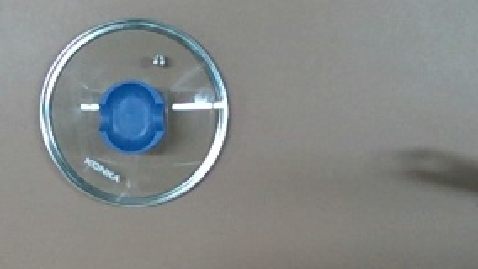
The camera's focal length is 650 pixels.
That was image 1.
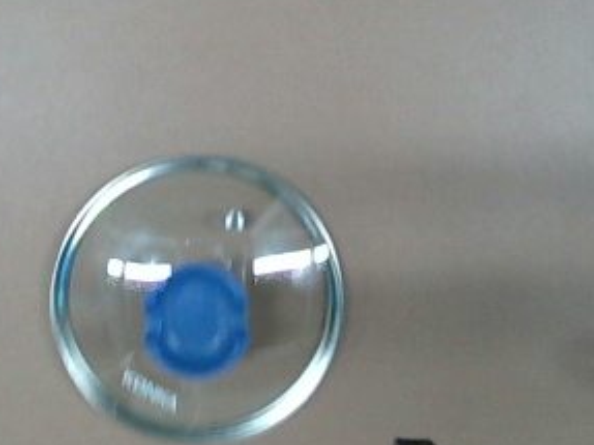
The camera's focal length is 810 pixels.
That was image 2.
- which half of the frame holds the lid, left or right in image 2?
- left
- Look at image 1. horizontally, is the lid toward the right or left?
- left
